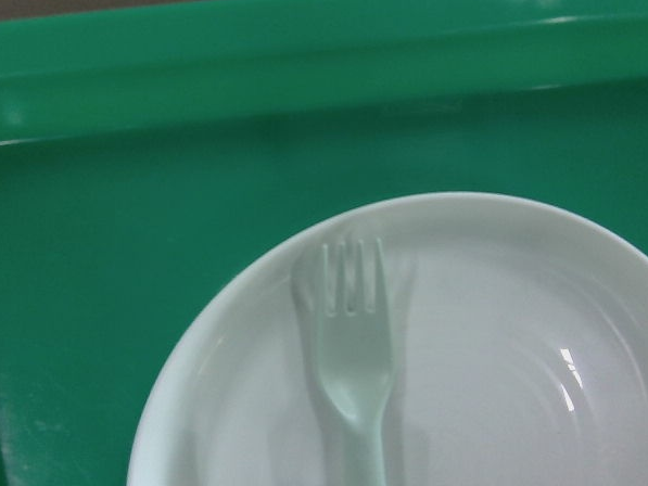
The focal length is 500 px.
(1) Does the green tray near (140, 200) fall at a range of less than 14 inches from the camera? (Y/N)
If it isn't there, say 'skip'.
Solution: Y.
